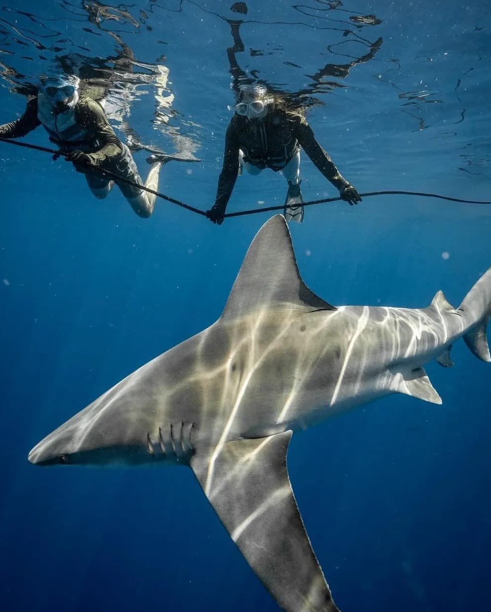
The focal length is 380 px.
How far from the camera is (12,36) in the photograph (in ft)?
33.5

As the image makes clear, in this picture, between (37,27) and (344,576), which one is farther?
(344,576)

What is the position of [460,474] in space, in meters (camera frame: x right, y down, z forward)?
(14.02, 11.02, 25.12)

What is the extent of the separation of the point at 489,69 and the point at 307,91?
542 centimetres

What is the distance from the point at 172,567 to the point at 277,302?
20552 mm

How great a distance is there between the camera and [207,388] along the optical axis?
11.2 ft

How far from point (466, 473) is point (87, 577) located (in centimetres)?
2331

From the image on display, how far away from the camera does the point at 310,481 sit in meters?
23.2

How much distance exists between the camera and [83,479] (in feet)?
80.3

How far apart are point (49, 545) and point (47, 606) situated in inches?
113

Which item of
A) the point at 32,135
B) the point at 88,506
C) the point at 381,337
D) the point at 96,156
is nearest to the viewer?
the point at 381,337

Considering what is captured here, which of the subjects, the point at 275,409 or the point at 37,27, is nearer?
the point at 275,409

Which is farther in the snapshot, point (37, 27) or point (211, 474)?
point (37, 27)

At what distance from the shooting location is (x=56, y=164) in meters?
24.1

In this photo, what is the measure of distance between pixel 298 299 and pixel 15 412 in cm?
3603

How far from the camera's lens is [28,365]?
140 ft

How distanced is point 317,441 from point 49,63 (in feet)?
78.4

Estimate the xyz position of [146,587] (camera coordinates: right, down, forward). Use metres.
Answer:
(-4.71, 13.40, 18.37)

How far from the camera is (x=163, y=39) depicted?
9.84 meters

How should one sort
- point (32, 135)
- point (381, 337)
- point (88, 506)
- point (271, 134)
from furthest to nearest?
point (88, 506), point (32, 135), point (271, 134), point (381, 337)

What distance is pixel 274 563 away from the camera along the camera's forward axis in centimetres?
233

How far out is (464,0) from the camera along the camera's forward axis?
8375mm

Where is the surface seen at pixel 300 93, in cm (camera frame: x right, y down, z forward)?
(188, -728, 1284)
